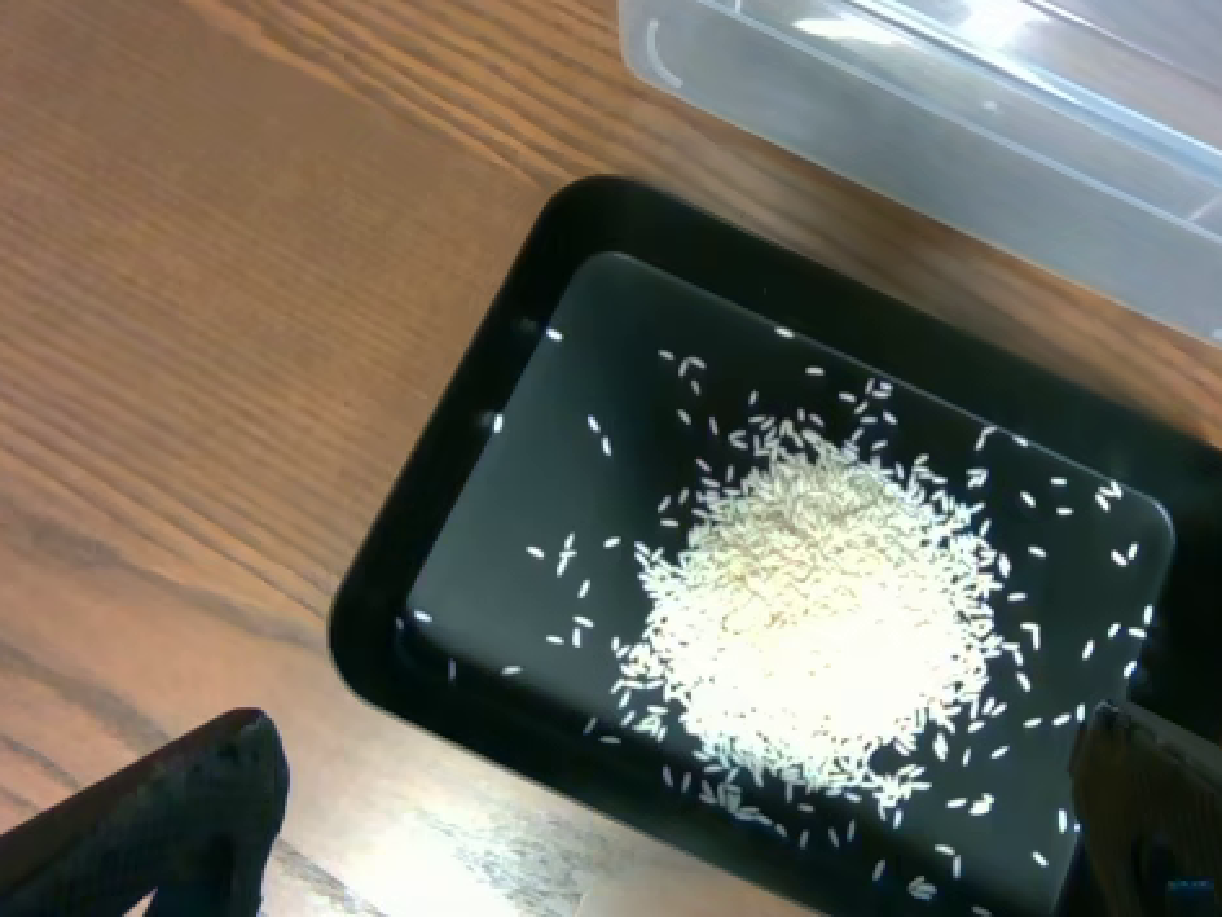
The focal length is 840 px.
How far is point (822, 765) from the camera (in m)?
0.289
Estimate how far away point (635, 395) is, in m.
0.309
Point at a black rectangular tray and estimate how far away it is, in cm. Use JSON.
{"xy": [638, 278], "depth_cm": 31.6}
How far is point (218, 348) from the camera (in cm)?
30.3
